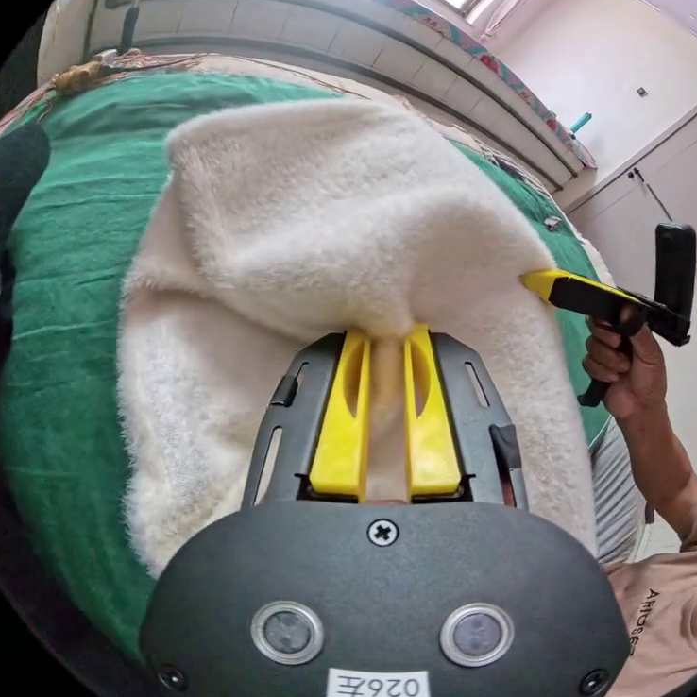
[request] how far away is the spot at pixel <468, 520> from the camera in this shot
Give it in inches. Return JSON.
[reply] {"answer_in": 1.8}
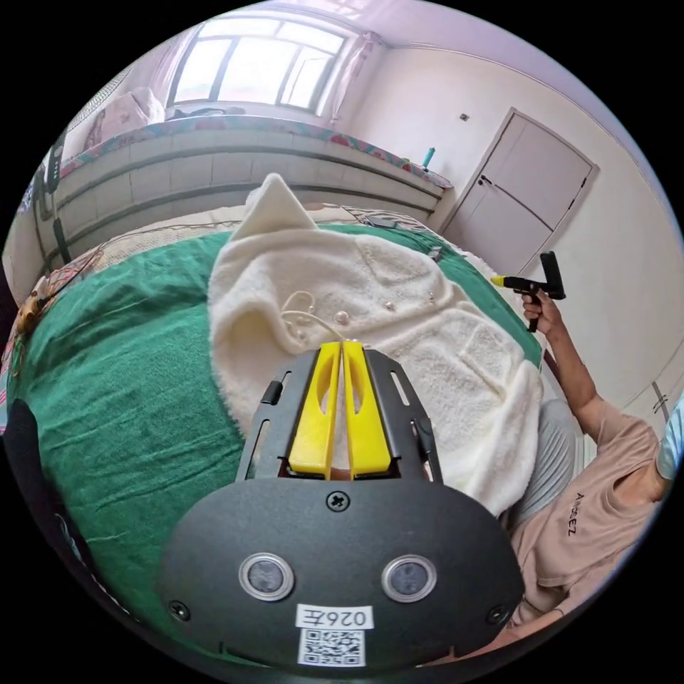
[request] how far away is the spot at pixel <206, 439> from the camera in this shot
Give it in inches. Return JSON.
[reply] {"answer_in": 7.3}
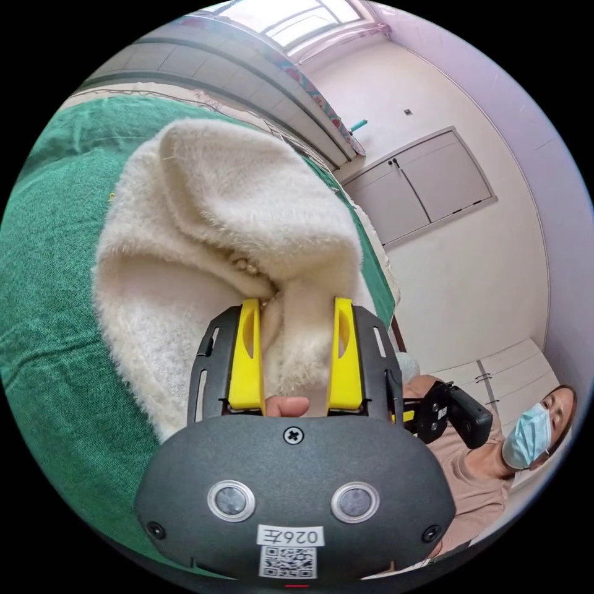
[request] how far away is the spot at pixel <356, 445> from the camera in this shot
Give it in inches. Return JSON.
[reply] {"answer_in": 1.6}
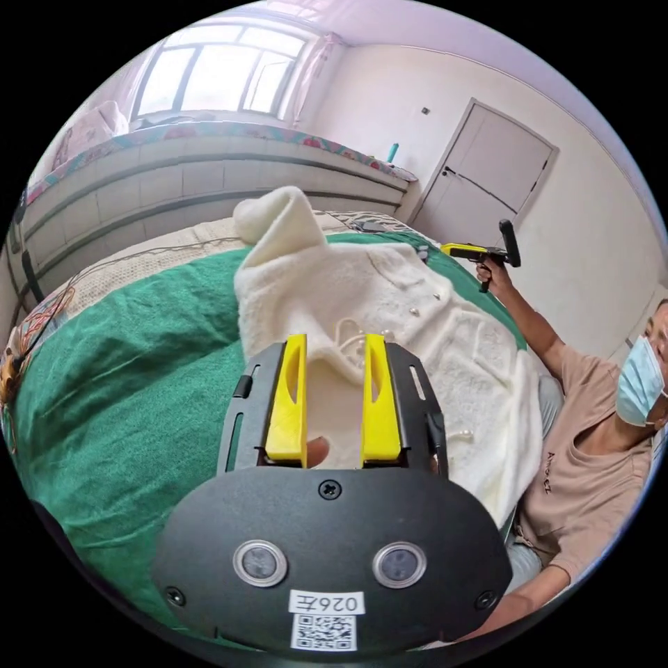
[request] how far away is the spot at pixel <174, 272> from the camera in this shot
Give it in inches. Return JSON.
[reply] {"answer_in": 10.8}
